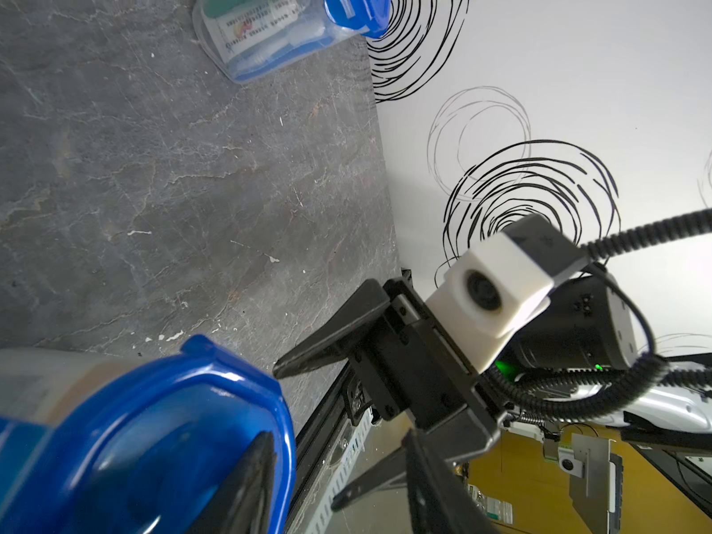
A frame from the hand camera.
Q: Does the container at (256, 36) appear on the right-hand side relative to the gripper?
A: No
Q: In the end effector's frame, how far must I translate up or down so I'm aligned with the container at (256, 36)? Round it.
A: Up 14 cm
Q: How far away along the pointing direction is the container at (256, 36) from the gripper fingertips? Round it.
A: Approx. 23 cm
